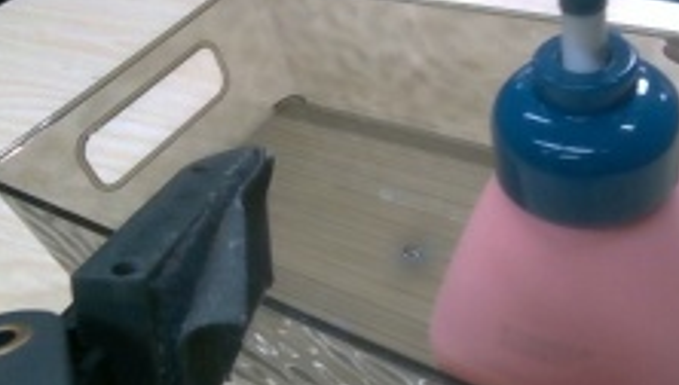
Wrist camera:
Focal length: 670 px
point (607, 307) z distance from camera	127 millimetres
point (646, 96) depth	115 millimetres
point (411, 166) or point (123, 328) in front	point (123, 328)
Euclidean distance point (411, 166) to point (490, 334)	178 millimetres
